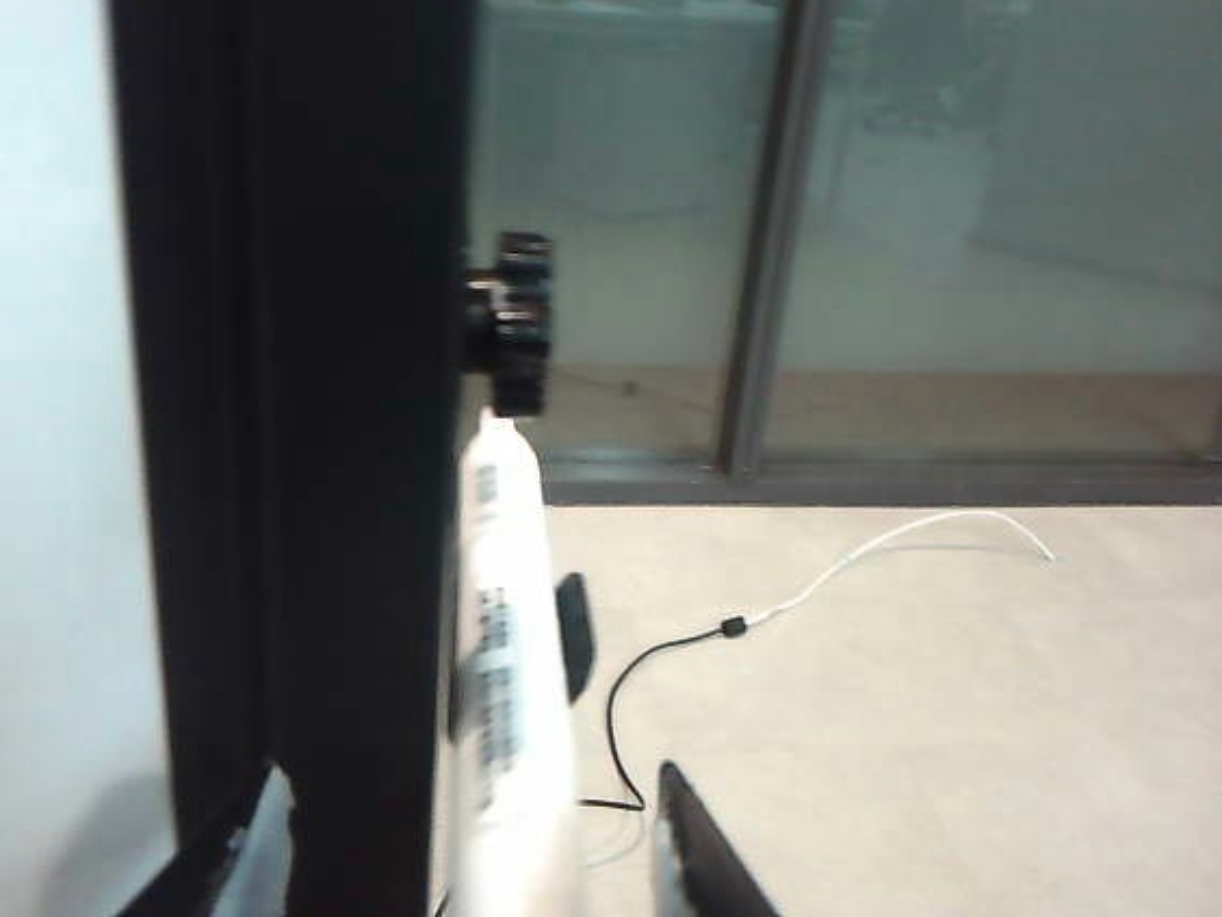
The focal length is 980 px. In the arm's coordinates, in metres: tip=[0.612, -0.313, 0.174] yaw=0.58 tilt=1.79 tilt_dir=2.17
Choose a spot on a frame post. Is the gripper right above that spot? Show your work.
Frame post: pixel (291, 308)
Spot straight below the gripper: (468, 873)
Error right in the picture ~ -0.022 m
Error up in the picture ~ 0.020 m
Picture right, in the arm's axes = (cos(yaw), sin(yaw)) = (cos(0.58), sin(0.58)) = (0.836, 0.548)
Picture up, in the arm's axes = (-sin(yaw), cos(yaw)) = (-0.548, 0.836)
Move = error right * picture right + error up * picture up = -0.022 * (0.836, 0.548) + 0.020 * (-0.548, 0.836) = (-0.029, 0.005) m
Target = tip + move = (0.612, -0.313) + (-0.029, 0.005) = (0.583, -0.308) m
Distance to move = sqrt((-0.029)**2 + 0.005**2) = 0.029 m
Lined up (within 0.02 m)? 0.029 >= 0.02, so no
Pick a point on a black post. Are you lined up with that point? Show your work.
Black post: pixel (291, 354)
Spot straight below the gripper: (468, 873)
Error right in the picture ~ -0.022 m
Error up in the picture ~ 0.021 m
Picture right, in the arm's axes = (cos(yaw), sin(yaw)) = (cos(0.58), sin(0.58)) = (0.836, 0.548)
Picture up, in the arm's axes = (-sin(yaw), cos(yaw)) = (-0.548, 0.836)
Move = error right * picture right + error up * picture up = -0.022 * (0.836, 0.548) + 0.021 * (-0.548, 0.836) = (-0.030, 0.005) m
Target = tip + move = (0.612, -0.313) + (-0.030, 0.005) = (0.582, -0.308) m
Distance to move = sqrt((-0.030)**2 + 0.005**2) = 0.030 m
Lined up (within 0.02 m)? 0.030 >= 0.02, so no
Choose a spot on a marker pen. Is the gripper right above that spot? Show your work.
Marker pen: pixel (508, 636)
Spot straight below the gripper: (468, 873)
Error right in the picture ~ 0.002 m
Error up in the picture ~ 0.036 m
Picture right, in the arm's axes = (cos(yaw), sin(yaw)) = (cos(0.58), sin(0.58)) = (0.836, 0.548)
Picture up, in the arm's axes = (-sin(yaw), cos(yaw)) = (-0.548, 0.836)
Move = error right * picture right + error up * picture up = 0.002 * (0.836, 0.548) + 0.036 * (-0.548, 0.836) = (-0.018, 0.031) m
Target = tip + move = (0.612, -0.313) + (-0.018, 0.031) = (0.594, -0.282) m
Distance to move = sqrt((-0.018)**2 + 0.031**2) = 0.036 m
Lined up (within 0.02 m)? 0.036 >= 0.02, so no
